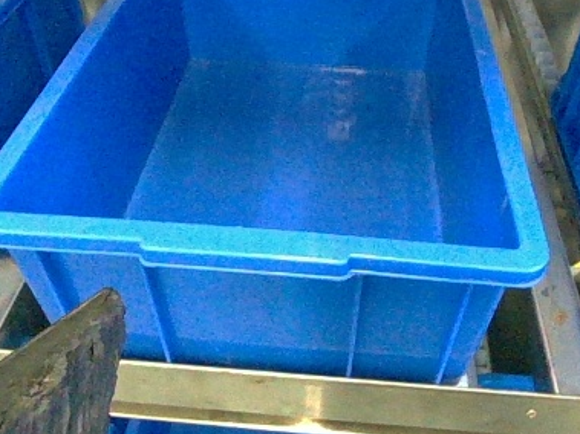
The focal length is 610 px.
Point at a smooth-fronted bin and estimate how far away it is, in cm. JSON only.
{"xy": [271, 150], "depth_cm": 67.6}
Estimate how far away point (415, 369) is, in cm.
44.7
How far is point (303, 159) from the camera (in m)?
0.665
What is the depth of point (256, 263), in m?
0.331
